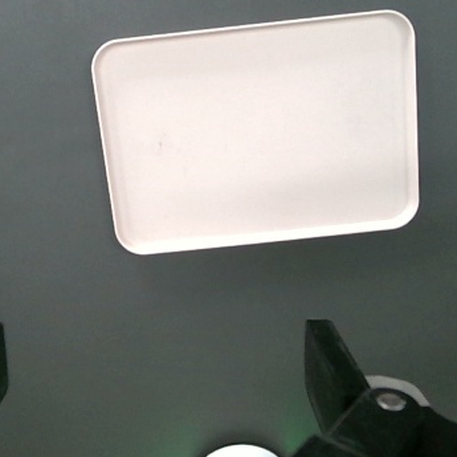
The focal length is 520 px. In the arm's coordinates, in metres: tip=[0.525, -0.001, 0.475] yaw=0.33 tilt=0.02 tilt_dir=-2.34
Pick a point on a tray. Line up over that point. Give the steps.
Tray: at (269, 131)
Spot straight below the gripper: (183, 137)
Gap right in the picture ~ 0.099 m
Gap up in the picture ~ 0.005 m
Picture right, in the arm's axes = (cos(yaw), sin(yaw)) = (cos(0.33), sin(0.33)) = (0.946, 0.324)
Picture up, in the arm's axes = (-sin(yaw), cos(yaw)) = (-0.324, 0.946)
Move = gap right * picture right + gap up * picture up = 0.099 * (0.946, 0.324) + 0.005 * (-0.324, 0.946) = (0.092, 0.037) m
Target = tip + move = (0.525, -0.001) + (0.092, 0.037) = (0.617, 0.036) m
Length of the move = sqrt(0.092**2 + 0.037**2) = 0.099 m
Lined up before the move (within 0.02 m)? 0.099 >= 0.02, so no
